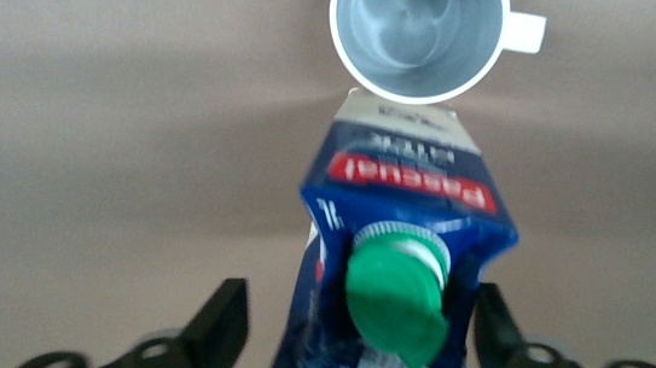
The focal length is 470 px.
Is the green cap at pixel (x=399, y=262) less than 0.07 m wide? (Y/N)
Y
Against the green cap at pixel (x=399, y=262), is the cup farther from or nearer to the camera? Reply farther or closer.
farther
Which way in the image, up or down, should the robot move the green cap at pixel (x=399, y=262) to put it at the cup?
up
